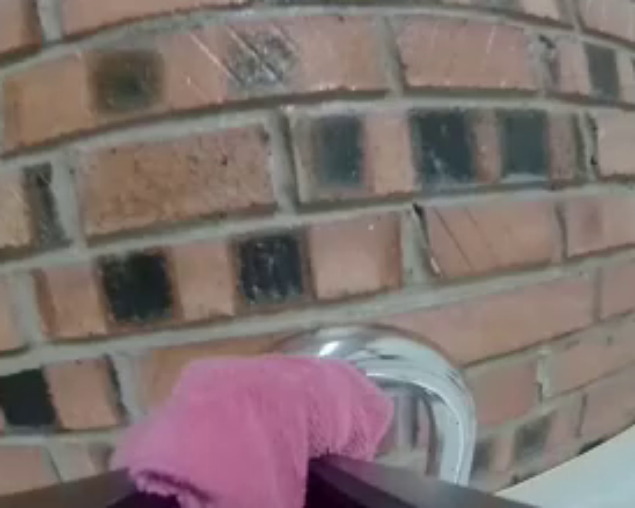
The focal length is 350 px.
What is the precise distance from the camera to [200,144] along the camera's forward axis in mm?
182

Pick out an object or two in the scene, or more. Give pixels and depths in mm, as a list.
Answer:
- cloth (246, 476): 75 mm
- curved faucet spout (420, 388): 140 mm

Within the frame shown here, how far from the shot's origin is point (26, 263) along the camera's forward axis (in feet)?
0.54

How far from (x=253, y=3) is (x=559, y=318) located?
31.3cm

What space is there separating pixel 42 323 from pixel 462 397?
0.767 ft

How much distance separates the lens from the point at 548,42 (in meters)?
0.23

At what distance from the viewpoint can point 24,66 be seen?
0.493 feet

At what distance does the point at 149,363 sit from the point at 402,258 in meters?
0.17

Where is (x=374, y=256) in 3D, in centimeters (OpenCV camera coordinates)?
(3.5, 0.1, 21.4)

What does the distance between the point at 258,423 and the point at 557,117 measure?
0.29 meters

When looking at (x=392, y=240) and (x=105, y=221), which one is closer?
(x=105, y=221)

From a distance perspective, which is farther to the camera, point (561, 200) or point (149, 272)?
point (561, 200)

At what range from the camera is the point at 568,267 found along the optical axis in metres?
0.26

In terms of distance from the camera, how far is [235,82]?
0.599 ft

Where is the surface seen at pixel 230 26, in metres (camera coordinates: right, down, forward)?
(-0.045, -0.130, 0.178)

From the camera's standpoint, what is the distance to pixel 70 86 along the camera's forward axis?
16.0 centimetres

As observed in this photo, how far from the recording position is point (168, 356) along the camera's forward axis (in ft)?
0.63

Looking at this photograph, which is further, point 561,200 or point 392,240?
point 561,200
